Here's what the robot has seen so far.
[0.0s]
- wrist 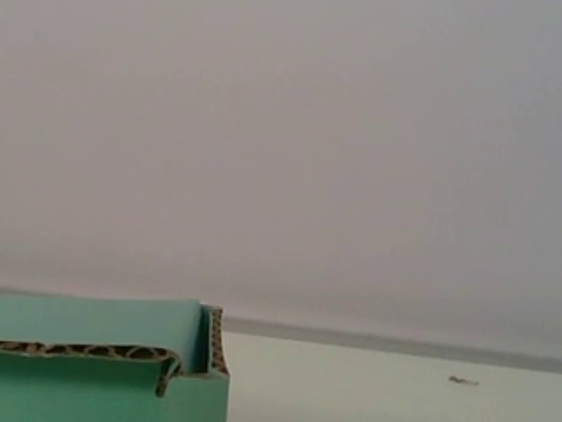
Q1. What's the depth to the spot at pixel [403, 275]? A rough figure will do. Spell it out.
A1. fifty-five centimetres

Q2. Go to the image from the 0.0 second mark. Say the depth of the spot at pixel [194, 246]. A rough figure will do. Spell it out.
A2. fifty-six centimetres

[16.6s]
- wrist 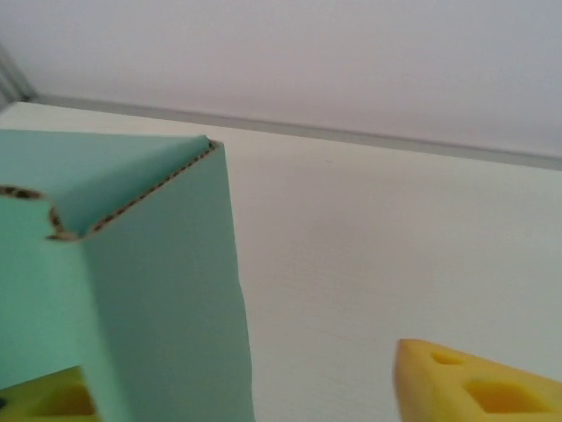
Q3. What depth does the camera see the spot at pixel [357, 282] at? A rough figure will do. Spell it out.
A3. thirty-one centimetres

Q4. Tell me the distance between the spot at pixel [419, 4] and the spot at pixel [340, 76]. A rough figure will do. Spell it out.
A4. eleven centimetres

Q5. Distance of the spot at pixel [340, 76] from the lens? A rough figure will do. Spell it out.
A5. forty-three centimetres

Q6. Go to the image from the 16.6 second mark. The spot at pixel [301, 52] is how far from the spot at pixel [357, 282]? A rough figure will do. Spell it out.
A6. twenty-seven centimetres

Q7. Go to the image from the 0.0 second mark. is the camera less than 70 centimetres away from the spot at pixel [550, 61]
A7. yep

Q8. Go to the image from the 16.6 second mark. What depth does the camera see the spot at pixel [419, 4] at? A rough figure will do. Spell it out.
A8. thirty-six centimetres

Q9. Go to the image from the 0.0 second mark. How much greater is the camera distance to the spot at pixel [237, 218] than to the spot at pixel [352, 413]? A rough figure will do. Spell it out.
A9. nine centimetres

